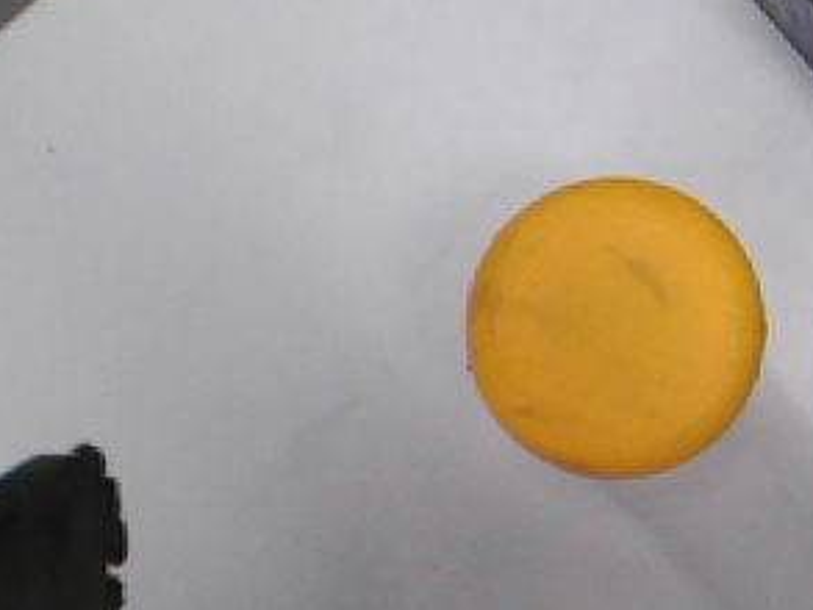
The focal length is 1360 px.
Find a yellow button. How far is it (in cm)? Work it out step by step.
Location: (617, 325)
Endpoints: (617, 178), (617, 475)
Apparent size = 475 - 178 = 297 px
True size ≈ 3.7 cm
Depth = focal length × true size / apparent size = 1360 × 3.7 / 297 = 16.9 cm
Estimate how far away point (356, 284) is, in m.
0.243
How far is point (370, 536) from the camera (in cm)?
23.8
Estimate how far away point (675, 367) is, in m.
0.170
